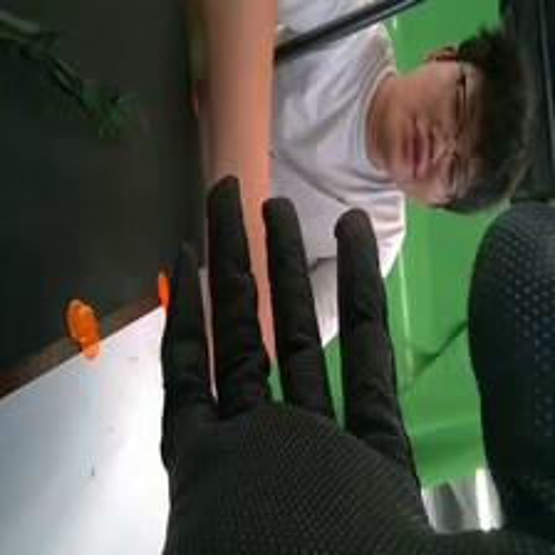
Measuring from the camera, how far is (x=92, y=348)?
0.511 feet

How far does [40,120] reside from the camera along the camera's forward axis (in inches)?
5.49

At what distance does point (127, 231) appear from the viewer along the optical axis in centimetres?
19.4

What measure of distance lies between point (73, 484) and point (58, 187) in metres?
0.086

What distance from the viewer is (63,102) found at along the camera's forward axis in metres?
0.153

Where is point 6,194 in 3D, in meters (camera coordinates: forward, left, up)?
(0.121, 0.119, 0.020)

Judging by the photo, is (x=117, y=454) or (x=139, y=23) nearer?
(x=117, y=454)

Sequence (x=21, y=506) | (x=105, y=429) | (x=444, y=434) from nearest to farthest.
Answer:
(x=21, y=506)
(x=105, y=429)
(x=444, y=434)

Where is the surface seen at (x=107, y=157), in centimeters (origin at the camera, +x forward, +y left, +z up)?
(18.2, 11.3, 4.3)

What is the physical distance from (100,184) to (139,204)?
3.7 cm

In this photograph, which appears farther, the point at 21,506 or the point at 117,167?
the point at 117,167

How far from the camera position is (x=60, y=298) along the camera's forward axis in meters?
0.141

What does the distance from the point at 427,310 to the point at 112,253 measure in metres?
1.320

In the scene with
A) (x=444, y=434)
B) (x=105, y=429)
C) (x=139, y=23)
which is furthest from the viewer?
(x=444, y=434)

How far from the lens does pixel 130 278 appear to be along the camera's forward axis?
0.191 m

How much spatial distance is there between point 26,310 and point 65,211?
0.037 m

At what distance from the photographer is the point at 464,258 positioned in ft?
4.014

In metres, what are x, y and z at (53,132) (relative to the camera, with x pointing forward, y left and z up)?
(0.145, 0.119, 0.042)

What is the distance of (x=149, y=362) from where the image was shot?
0.202 m

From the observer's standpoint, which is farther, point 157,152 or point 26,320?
point 157,152

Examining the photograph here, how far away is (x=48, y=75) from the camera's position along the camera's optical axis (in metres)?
0.145

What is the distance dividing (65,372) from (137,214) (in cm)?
8.6

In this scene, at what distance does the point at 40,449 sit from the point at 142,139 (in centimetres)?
14.3
